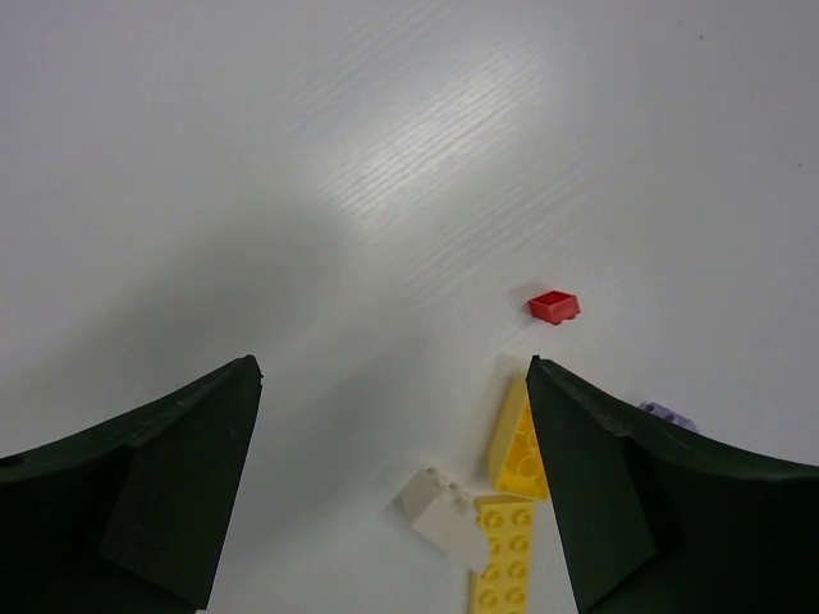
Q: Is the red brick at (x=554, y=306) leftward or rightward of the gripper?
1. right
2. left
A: 1.
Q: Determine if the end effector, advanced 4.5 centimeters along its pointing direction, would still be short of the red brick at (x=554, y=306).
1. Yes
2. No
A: 1.
